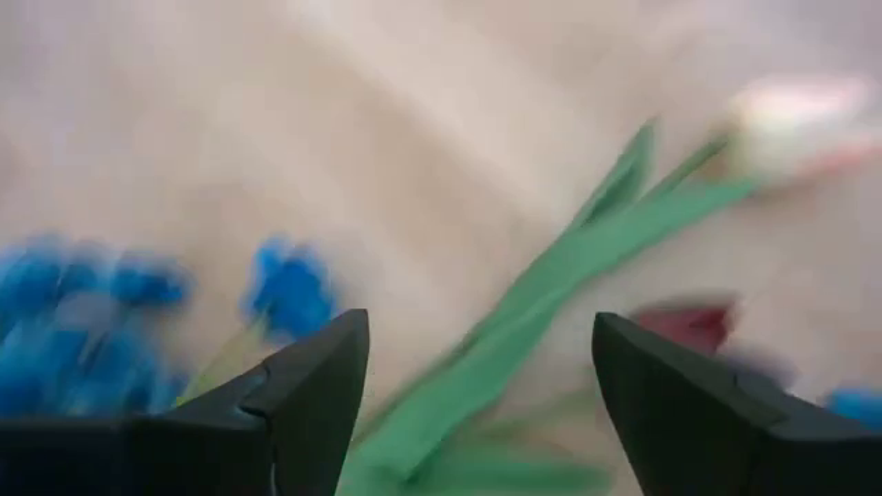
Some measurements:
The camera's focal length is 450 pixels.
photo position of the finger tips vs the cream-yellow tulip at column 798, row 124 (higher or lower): lower
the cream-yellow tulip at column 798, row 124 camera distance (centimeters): 15
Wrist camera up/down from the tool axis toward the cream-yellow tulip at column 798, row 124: up
